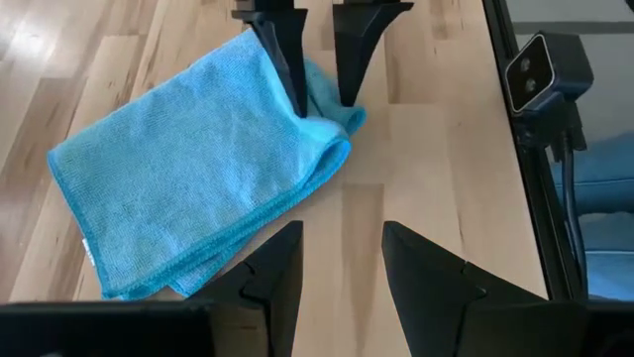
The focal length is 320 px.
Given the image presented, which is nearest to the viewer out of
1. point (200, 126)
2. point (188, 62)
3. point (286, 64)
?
point (286, 64)

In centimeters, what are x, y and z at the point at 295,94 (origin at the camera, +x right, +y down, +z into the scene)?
(-1.6, -5.8, 21.4)

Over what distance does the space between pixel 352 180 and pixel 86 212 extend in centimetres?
19.3

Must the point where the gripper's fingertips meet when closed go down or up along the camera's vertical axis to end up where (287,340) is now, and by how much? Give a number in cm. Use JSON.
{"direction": "down", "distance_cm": 2.0}

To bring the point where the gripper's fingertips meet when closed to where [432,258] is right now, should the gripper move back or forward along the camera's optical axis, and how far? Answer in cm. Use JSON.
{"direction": "back", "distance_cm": 3.3}

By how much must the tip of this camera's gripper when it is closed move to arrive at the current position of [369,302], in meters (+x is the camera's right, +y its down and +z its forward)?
(0.023, 0.060, 0.100)

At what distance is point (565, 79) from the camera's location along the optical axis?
0.20 meters

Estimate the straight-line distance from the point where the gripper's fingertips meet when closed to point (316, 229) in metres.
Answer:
0.12

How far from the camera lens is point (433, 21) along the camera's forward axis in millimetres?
295

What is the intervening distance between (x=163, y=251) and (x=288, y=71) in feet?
0.48

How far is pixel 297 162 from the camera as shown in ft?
0.77

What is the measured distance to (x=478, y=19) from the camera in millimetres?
294

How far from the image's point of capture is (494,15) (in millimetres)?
294

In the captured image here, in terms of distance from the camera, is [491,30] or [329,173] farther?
[491,30]

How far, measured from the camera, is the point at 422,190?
0.23 meters

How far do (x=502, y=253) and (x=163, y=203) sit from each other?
0.24 meters

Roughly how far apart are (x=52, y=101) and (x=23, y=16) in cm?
11.7

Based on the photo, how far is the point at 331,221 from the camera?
9.05 inches

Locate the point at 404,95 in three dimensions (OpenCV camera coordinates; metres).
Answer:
(0.071, -0.071, 0.266)

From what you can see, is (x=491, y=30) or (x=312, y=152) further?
(x=491, y=30)

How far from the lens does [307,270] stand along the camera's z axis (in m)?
0.22

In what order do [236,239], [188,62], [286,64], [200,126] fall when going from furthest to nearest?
[188,62], [200,126], [236,239], [286,64]

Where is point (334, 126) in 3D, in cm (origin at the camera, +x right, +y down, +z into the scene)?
(1.0, -3.8, 22.0)

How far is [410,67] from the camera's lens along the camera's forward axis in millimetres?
276

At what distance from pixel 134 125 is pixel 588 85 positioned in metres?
0.32

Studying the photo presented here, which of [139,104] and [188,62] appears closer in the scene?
[139,104]

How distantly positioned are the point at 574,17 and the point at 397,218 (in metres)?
1.67
